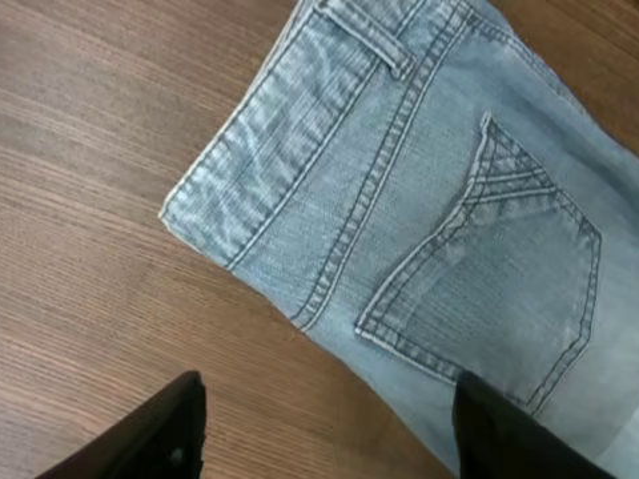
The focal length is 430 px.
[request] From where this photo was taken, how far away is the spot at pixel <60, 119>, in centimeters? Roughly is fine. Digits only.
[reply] 23
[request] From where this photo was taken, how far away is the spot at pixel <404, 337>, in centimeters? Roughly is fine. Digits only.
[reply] 21
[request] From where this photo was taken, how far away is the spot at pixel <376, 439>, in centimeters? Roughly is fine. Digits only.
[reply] 26
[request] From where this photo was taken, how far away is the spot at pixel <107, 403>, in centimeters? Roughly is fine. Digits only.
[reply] 24
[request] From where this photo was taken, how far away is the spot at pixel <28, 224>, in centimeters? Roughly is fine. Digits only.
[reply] 23
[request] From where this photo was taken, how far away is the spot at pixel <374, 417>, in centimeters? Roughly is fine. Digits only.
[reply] 26
